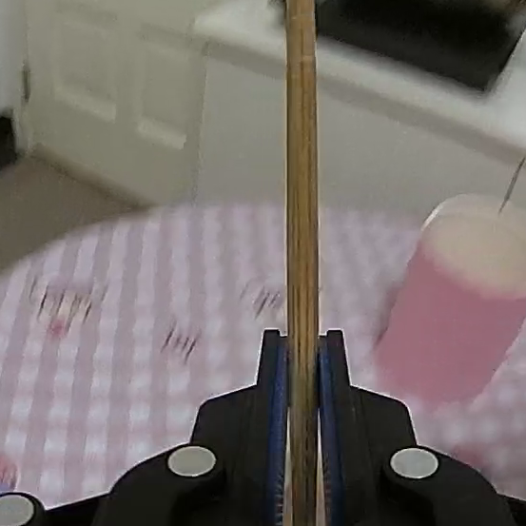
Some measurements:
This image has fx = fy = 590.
> Turning the image 90 degrees counterclockwise, in which half would the pink cup land, top or bottom? Answer in JSON.
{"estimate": "top"}
> Suppose the planner flips the frame vertically. Which side, right or left, holds the pink cup? Answer in JSON.
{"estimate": "right"}
